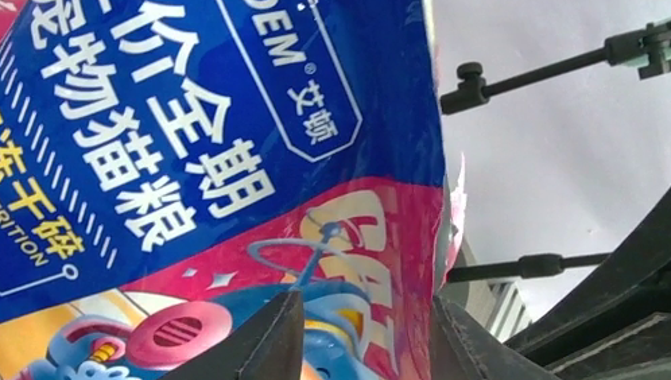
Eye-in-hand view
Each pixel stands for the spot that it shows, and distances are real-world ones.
Tell me the distance between the point at [469, 297] and the point at [458, 320]. 24.7 inches
Tell me the distance between the point at [256, 100] and the point at [387, 46]. 1.4 inches
Tell me the distance between the point at [146, 38] and the point at [511, 264]. 20.7 inches
Of the point at [469, 297] and the point at [458, 320], which sits deeper in the scene? the point at [469, 297]
How far away does the point at [146, 38] sit from the point where this was shot? 5.7 inches
distance camera the point at [387, 46] 5.5 inches
Which has more distance from the camera: the point at [256, 100] or the point at [511, 264]? the point at [511, 264]
Can you tell how far the point at [158, 221] is from the camera? 6.5 inches
